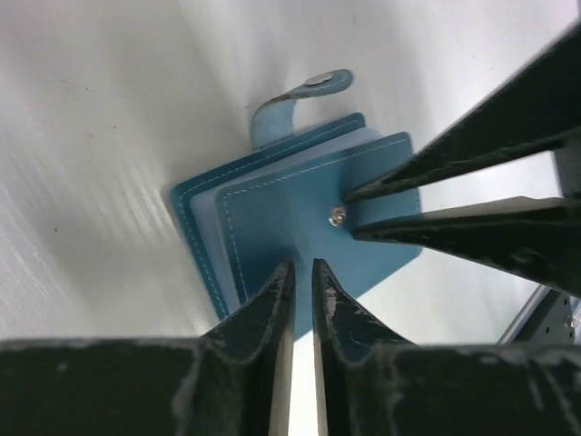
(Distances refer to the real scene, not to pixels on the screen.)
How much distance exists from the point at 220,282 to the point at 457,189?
17.3 cm

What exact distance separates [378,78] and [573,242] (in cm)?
14.3

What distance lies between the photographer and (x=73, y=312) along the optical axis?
0.433ft

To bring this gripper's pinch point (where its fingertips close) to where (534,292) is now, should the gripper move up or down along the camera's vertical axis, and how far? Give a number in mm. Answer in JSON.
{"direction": "down", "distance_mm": 45}

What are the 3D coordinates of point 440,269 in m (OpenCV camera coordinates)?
(0.096, 0.033, 0.245)

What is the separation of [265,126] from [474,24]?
0.573 ft

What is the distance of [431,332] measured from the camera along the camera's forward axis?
0.246 metres

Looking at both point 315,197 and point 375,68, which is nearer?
point 315,197

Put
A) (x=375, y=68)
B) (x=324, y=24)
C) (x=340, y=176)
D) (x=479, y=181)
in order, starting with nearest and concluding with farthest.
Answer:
(x=340, y=176) → (x=324, y=24) → (x=375, y=68) → (x=479, y=181)

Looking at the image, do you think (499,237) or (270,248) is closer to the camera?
(499,237)

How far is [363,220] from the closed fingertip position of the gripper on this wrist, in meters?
0.037

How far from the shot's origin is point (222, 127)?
157 mm

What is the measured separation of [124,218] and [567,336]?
1.306 ft

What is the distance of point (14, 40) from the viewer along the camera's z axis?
11.8 centimetres

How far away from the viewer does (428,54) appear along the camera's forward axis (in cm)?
22.4

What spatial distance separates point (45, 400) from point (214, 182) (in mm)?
125

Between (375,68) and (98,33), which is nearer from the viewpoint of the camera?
(98,33)

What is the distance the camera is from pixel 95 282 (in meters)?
0.135

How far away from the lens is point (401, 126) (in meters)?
0.215

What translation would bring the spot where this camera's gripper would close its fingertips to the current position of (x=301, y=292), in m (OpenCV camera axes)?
(0.000, 0.011, 0.006)

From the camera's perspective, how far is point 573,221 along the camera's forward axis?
83mm

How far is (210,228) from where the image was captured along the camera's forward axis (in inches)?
5.51

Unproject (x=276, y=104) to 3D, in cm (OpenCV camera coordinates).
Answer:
(-0.6, -4.8, 16.7)

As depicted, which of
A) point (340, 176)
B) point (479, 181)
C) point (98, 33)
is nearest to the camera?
point (98, 33)

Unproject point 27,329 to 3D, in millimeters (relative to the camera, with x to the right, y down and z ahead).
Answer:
(-82, 35, 125)

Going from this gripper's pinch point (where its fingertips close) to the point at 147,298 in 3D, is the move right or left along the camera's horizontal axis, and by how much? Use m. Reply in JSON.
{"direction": "left", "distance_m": 0.057}

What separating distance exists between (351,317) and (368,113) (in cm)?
13.7
